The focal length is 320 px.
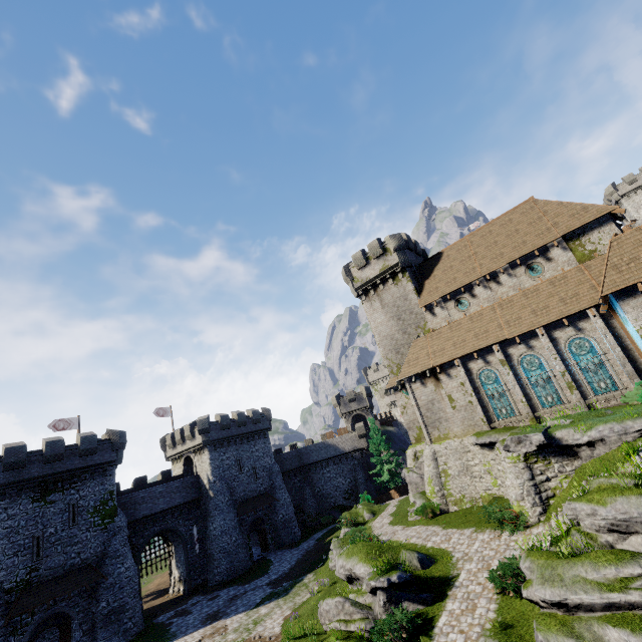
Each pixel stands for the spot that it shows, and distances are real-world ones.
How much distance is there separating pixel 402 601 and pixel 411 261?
27524mm

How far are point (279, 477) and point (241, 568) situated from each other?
11.2 m

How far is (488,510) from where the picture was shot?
59.4 ft

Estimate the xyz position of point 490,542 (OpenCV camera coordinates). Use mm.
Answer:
(8738, 11434, 16594)

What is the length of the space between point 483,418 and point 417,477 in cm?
781

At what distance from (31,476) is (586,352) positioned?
43.2 metres

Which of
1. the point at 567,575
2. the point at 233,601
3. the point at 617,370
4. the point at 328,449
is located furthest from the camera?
the point at 328,449

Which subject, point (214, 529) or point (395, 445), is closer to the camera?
point (214, 529)

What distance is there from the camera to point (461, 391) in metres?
25.4

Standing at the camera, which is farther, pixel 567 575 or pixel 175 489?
pixel 175 489

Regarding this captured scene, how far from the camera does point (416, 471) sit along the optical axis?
1098 inches

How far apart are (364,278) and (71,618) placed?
38.7 metres

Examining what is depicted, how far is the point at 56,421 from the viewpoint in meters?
36.9

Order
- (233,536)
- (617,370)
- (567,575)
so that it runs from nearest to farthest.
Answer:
(567,575)
(617,370)
(233,536)

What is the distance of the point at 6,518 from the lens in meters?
25.2

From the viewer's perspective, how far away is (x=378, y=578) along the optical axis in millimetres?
13703

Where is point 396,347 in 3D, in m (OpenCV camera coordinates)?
(7.68, 2.70, 32.56)

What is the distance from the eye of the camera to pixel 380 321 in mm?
34000

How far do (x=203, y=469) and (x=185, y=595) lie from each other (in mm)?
12056

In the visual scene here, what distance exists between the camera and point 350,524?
100ft

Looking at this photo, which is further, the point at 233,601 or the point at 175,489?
the point at 175,489

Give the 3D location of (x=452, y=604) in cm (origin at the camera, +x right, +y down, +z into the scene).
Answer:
(536, 1152, 1305)

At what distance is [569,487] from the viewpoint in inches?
658
